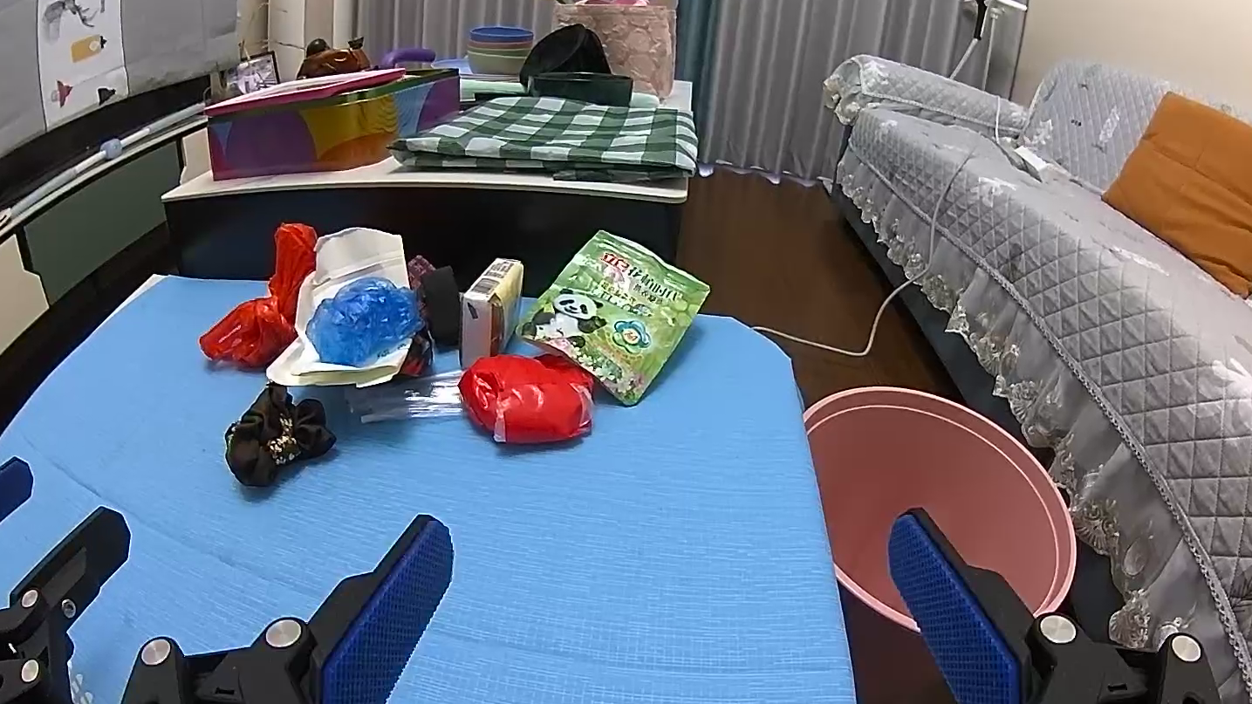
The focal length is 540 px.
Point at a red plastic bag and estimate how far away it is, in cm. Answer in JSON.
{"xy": [250, 338], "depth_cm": 31.2}
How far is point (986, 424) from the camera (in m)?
0.420
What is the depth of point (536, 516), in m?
0.264
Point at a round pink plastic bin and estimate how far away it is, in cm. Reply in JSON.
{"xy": [890, 452], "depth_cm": 46.4}
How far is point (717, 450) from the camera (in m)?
0.318
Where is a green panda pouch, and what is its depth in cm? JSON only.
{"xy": [619, 310], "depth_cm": 36.7}
